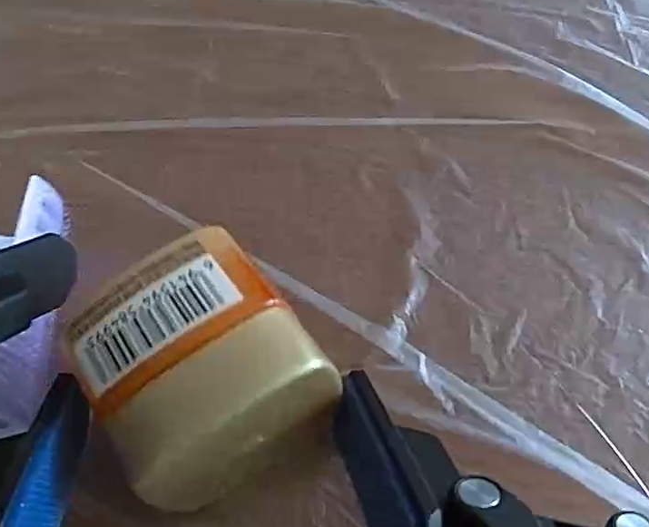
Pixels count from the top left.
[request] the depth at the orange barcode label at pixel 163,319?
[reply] Roughly 0.099m
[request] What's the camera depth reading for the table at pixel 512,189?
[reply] Roughly 0.164m
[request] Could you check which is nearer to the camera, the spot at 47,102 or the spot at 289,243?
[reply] The spot at 289,243
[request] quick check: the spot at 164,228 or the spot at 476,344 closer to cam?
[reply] The spot at 476,344
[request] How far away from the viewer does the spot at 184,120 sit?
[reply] Roughly 0.193m
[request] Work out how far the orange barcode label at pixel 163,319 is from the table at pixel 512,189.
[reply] Roughly 0.114m
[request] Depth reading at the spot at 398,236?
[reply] Roughly 0.158m
